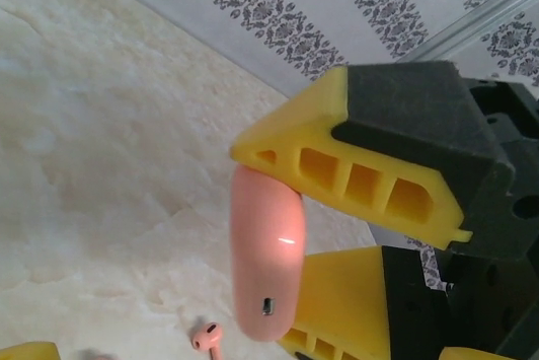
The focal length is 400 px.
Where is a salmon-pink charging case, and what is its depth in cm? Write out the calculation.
Position in the image: (266, 211)
Endpoints: (231, 253), (304, 253)
Apparent size = 304 - 231 = 73 px
Physical size: about 2.0 cm
Distance = focal length * physical size / apparent size = 400 * 2.0 / 73 = 11.0 cm
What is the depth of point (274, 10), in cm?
55.3
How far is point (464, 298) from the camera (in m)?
0.134
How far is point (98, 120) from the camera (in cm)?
29.7
